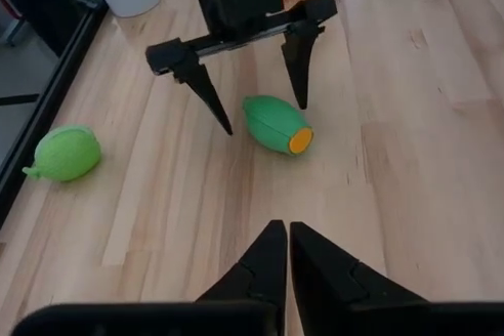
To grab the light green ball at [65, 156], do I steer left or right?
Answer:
Left.
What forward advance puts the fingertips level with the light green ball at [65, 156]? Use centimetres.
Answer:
24.1 centimetres.
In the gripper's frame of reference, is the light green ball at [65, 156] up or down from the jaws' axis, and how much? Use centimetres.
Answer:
Down 3.8 centimetres.
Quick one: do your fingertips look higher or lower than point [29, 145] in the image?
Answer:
Lower.
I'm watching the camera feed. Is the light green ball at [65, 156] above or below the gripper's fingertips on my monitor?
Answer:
Above.
